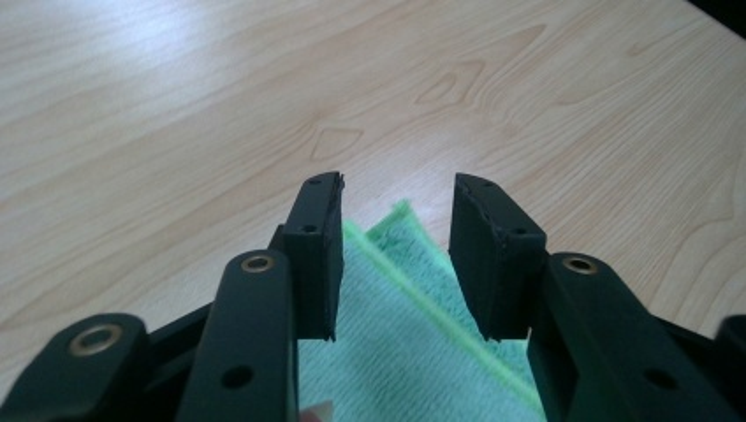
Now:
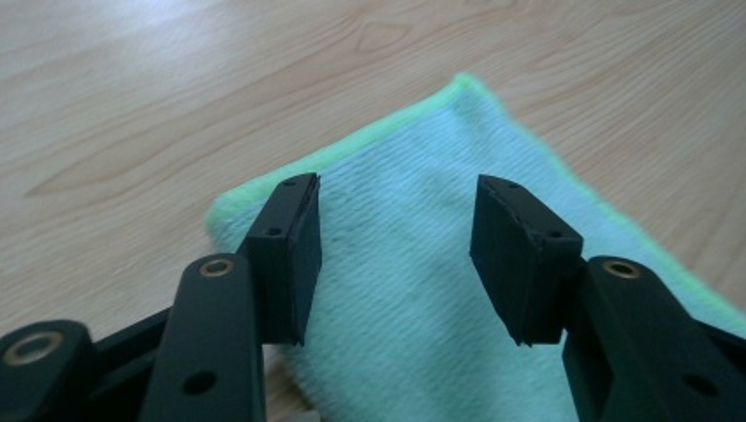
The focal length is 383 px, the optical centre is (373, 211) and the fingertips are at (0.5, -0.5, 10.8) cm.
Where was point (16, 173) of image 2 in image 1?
out of view
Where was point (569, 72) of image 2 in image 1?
[510, 168]
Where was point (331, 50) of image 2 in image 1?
[287, 160]
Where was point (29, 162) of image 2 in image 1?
out of view
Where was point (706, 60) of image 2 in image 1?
[637, 149]
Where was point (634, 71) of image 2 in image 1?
[571, 163]
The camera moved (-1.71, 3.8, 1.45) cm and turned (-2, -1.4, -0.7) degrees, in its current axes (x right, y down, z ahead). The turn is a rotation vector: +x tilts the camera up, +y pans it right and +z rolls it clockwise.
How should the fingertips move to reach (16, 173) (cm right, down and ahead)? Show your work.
Same point in image 1: out of view, so can't triangulate
Estimated depth ~ 11.7 cm
Right of the camera = (x - centre x) * depth / focal length = (16 - 373) * 11.7 / 383 = -10.9 cm
Down from the camera = (y - centre y) * depth / focal length = (173 - 211) * 11.7 / 383 = -1.2 cm
Offset = (right, down, depth) - fingertips = (-10.9, -1.2, 11.7) - (0.5, -0.5, 10.8) = (-11.4, -0.7, 0.9) cm
Would the fingertips close on that exact spot? no
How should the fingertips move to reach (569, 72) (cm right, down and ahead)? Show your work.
Same point in image 1: (510, 168)
Lens distortion: small
Corrected for the turn = (510, 168) rotated by (2, 1.4, 0.7) degrees = (522, 156)
Shift in y = 156 - 72 = 84 px
Pixels from centre = 156 - 211 = -55 px
Depth = (focal length * move down - pixels from centre * move ahead) / shift = (383 * 3.8 - (-55) * 1.45) / 84 = (1455.4 - (-79.75)) / 84 = 1535.15 / 84 = 18.3 cm
Right of the camera = (x - centre x) * depth / focal length = (569 - 373) * 18.3 / 383 = 9.4 cm
Down from the camera = (y - centre y) * depth / focal length = (72 - 211) * 18.3 / 383 = -6.6 cm
Offset = (right, down, depth) - fingertips = (9.4, -6.6, 18.3) - (0.5, -0.5, 10.8) = (8.9, -6.1, 7.5) cm
Would the fingertips close on that exact spot? no
